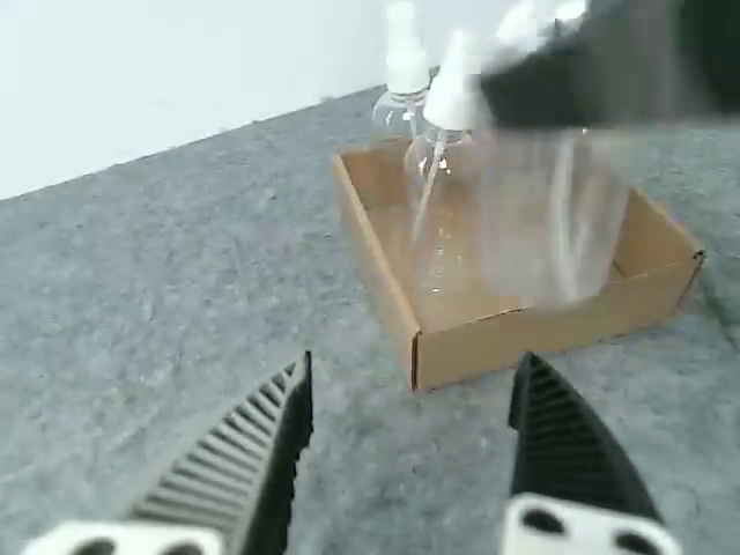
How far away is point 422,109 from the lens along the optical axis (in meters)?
0.309

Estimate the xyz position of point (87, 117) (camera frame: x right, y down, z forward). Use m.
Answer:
(-0.242, -0.142, 0.451)

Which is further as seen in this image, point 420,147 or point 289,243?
point 289,243

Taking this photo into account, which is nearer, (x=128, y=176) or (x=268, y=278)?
(x=268, y=278)

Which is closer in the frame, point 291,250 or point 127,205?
point 291,250

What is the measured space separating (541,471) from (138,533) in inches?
2.45

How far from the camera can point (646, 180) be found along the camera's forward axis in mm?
412

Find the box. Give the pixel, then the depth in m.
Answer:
(509, 335), 0.276 m

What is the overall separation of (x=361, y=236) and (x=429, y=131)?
83mm

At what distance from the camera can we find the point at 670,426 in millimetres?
263

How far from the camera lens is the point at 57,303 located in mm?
364

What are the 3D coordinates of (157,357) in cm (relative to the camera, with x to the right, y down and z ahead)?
(-13.0, 4.6, 32.4)

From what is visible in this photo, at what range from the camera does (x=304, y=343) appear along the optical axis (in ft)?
1.059

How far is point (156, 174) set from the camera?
472mm

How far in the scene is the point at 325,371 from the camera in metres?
0.307

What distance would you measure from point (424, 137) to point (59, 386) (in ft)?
0.855

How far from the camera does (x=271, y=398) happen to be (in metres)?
0.107

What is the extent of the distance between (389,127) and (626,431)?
0.732 ft

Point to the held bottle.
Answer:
(544,221)
